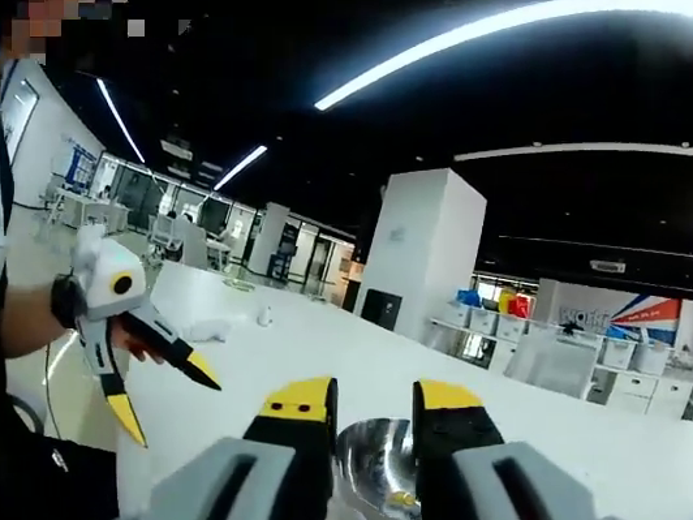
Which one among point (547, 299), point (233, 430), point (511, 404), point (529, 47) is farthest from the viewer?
point (547, 299)

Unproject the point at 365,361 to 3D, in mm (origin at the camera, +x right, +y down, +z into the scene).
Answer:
(56, 324, 832)

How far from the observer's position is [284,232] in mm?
5738

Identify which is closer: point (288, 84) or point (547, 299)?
point (288, 84)

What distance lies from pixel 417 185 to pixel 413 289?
1371 mm

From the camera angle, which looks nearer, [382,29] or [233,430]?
[233,430]

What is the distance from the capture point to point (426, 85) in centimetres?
206.5

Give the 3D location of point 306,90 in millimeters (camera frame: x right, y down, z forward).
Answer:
(-476, -1848, 2586)

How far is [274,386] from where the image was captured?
498 millimetres

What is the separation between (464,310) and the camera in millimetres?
2536

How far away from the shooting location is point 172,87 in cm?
282.9

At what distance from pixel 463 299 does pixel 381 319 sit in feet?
2.959

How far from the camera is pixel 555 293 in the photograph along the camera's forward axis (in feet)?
21.287

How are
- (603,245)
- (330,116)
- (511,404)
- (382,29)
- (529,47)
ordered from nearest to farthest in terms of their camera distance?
(511,404)
(529,47)
(382,29)
(330,116)
(603,245)

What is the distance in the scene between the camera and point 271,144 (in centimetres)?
410.5

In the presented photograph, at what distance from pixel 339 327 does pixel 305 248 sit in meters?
4.378

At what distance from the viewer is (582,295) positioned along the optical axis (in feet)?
18.851

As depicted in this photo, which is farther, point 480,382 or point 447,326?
point 447,326

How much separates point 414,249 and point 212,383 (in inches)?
119.92

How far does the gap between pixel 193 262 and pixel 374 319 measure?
1929 mm

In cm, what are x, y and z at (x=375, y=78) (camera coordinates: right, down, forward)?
(21.2, -148.8, 189.6)

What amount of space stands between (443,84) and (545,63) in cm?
96.1

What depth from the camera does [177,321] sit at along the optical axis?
25.22 inches
